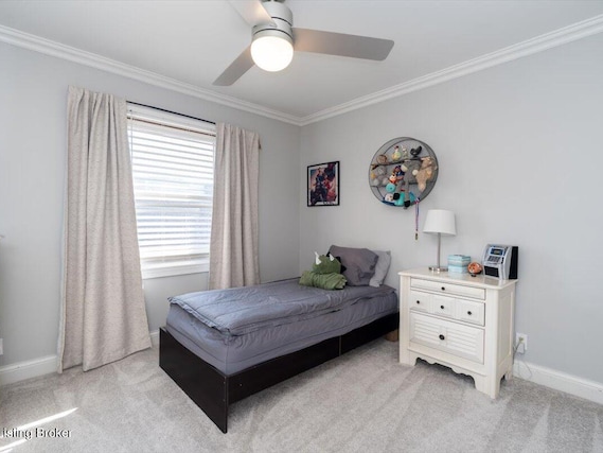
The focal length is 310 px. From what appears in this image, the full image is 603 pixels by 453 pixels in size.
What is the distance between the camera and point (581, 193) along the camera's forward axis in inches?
87.4

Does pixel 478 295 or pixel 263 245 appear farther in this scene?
pixel 263 245

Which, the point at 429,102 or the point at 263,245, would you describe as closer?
the point at 429,102

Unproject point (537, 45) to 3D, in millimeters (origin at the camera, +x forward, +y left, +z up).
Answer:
(2355, -1733, 1332)

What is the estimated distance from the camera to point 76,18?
6.70 ft

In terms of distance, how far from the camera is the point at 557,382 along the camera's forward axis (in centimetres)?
228

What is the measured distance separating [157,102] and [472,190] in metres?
2.96

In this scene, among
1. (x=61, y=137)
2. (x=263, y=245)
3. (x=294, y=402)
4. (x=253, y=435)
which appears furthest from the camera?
(x=263, y=245)

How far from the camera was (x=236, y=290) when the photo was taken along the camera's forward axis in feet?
8.80

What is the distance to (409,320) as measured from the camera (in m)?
2.60

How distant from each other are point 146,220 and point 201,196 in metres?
0.59

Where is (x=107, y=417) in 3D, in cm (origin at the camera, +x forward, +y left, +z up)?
(185, 117, -115)

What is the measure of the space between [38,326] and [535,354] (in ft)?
12.4

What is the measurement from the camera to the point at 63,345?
2.36 metres

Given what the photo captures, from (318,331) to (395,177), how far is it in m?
1.66

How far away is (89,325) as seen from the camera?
2.44 m

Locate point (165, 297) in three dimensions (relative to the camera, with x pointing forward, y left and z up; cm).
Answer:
(303, 133, -70)

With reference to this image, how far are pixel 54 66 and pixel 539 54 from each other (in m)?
3.68

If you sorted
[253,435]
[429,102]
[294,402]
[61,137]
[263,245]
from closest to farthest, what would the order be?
[253,435]
[294,402]
[61,137]
[429,102]
[263,245]

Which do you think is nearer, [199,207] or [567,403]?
[567,403]

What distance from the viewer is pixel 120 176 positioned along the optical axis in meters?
2.64

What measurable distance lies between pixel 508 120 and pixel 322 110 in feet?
6.48

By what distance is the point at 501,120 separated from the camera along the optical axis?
256 centimetres
